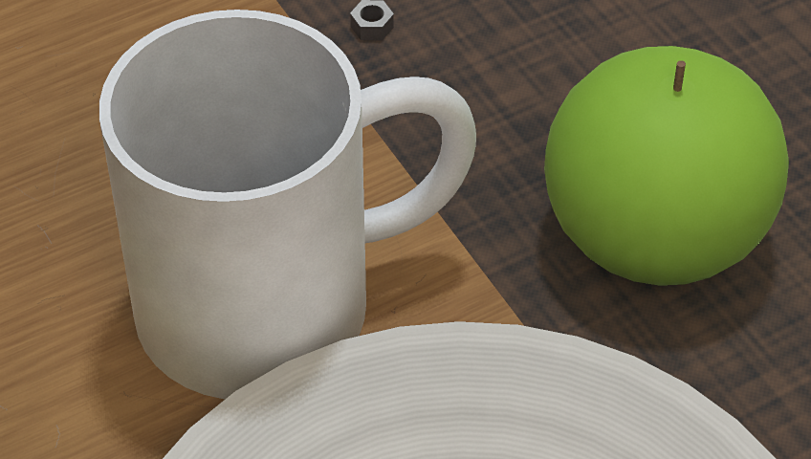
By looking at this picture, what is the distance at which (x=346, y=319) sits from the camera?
1.905 feet

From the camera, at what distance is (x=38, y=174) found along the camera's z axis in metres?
0.639

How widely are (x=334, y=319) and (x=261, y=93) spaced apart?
0.228ft

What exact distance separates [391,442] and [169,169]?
0.348ft

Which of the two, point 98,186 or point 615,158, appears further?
point 98,186

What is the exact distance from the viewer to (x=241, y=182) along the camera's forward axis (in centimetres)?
61.0

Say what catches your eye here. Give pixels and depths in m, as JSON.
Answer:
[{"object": "mug", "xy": [275, 243], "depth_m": 0.530}]

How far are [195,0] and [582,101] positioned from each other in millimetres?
170

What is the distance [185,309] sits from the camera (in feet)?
1.817

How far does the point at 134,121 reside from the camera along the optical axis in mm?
561

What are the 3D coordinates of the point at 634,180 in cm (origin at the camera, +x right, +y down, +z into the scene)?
(6.5, -1.4, 56.5)

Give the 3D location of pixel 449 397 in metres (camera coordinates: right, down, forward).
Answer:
(0.012, 0.048, 0.568)

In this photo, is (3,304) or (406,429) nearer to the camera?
(406,429)

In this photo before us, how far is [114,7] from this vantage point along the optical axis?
688 mm

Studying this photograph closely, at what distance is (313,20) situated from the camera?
684 mm

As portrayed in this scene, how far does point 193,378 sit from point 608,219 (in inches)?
5.08

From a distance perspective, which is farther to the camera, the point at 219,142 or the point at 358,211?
the point at 219,142

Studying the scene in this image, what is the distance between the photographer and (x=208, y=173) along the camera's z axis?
60.3 centimetres
